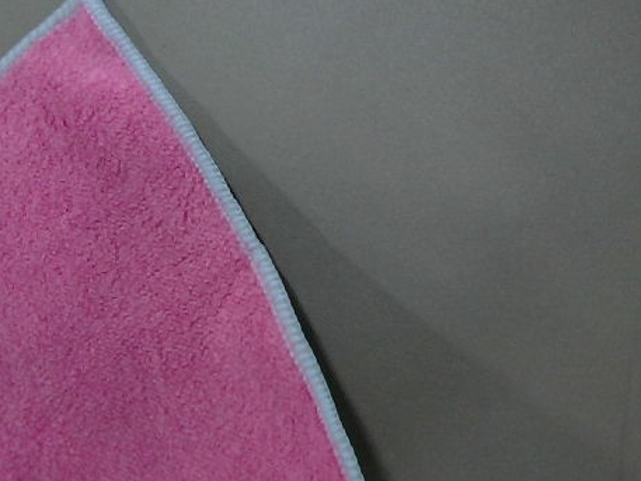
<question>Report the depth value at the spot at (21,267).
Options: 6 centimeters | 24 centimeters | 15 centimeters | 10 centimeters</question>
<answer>24 centimeters</answer>
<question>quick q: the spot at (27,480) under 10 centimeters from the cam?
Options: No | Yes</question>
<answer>No</answer>
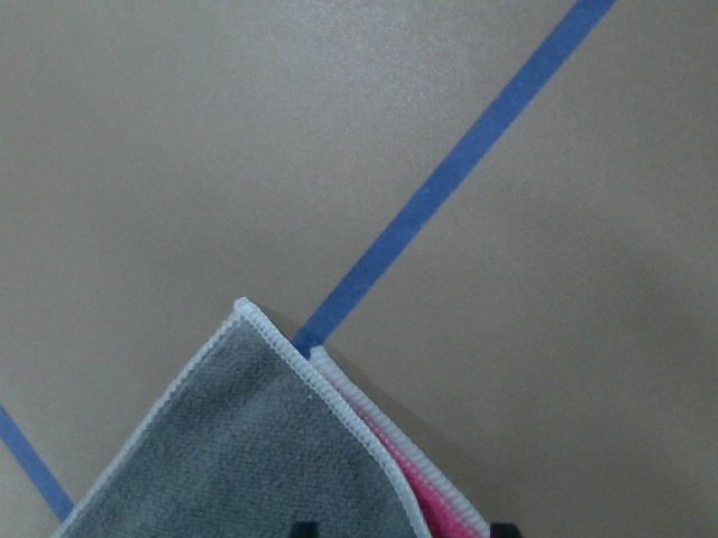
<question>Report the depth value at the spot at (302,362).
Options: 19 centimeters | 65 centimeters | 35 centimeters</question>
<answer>19 centimeters</answer>
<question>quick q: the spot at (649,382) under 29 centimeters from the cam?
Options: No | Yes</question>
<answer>Yes</answer>
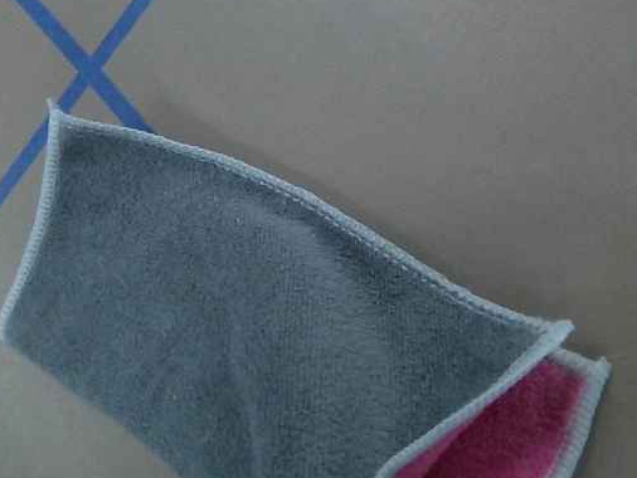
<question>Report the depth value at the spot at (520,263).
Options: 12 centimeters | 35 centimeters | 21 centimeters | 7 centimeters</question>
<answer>21 centimeters</answer>
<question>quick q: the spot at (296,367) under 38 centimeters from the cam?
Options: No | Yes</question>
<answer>Yes</answer>
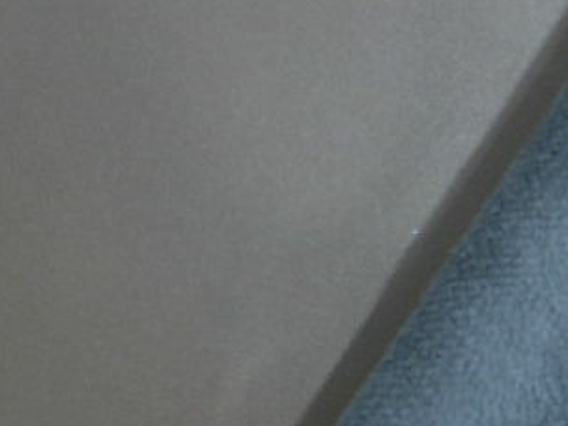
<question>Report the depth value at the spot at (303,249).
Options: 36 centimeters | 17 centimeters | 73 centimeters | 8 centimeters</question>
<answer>17 centimeters</answer>
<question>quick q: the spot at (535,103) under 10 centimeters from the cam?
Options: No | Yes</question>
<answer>No</answer>
